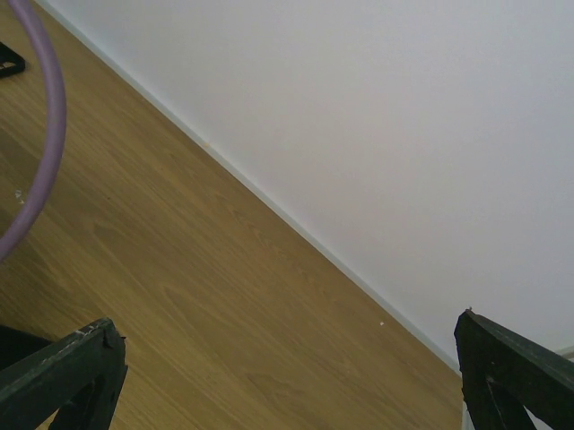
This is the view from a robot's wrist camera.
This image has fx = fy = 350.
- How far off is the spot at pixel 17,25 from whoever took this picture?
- 52.1 cm
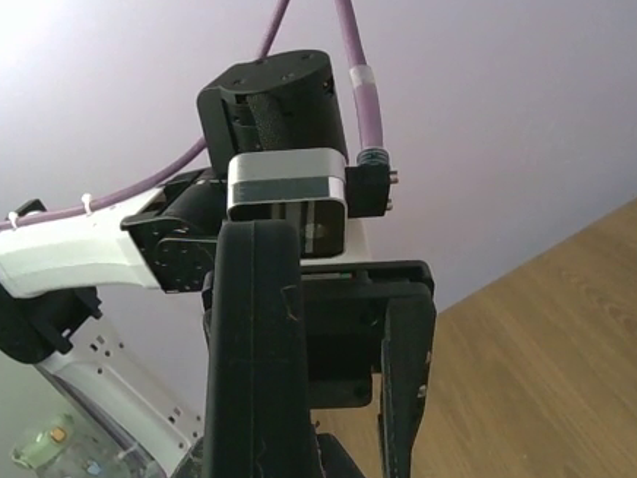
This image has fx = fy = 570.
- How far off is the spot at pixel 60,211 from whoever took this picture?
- 43.7 cm
